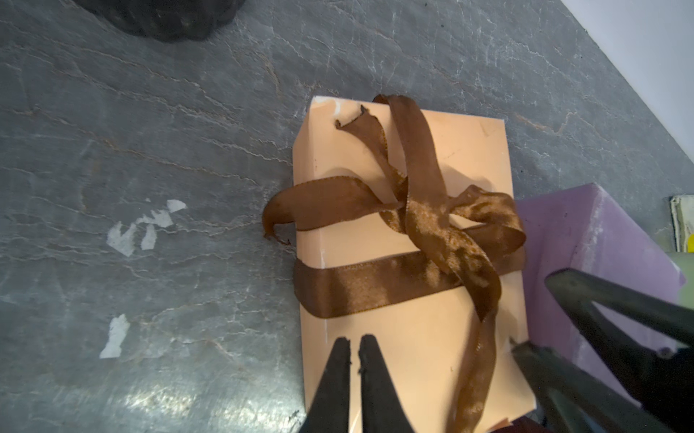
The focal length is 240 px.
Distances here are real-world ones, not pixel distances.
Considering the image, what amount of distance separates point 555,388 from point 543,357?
0.010 m

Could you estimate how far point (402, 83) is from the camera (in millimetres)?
209

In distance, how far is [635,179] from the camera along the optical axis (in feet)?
1.176

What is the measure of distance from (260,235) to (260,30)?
0.430ft

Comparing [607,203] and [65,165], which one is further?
[607,203]

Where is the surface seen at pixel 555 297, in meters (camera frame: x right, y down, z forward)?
(0.097, 0.037, 0.115)

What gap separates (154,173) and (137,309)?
0.070 m

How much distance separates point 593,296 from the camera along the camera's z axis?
107 mm

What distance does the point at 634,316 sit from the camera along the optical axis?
0.101 meters

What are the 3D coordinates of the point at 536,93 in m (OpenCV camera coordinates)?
(0.216, -0.130, 0.281)

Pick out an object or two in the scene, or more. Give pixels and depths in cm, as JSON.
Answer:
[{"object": "tan-orange box", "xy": [470, 149], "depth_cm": 14.2}, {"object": "grey tabletop", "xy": [149, 149], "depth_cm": 13.7}, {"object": "brown ribbon bow", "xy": [432, 224], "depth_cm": 10.8}, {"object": "lilac box", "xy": [600, 243], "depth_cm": 16.2}]

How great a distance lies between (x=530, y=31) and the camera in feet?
0.939

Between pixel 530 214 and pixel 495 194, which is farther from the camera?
pixel 530 214

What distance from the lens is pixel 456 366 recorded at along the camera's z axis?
120 mm

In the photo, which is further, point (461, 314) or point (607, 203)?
point (607, 203)

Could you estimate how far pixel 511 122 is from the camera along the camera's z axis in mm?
259

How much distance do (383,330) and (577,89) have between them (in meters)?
0.403

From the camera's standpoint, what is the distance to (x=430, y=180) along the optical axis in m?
0.112
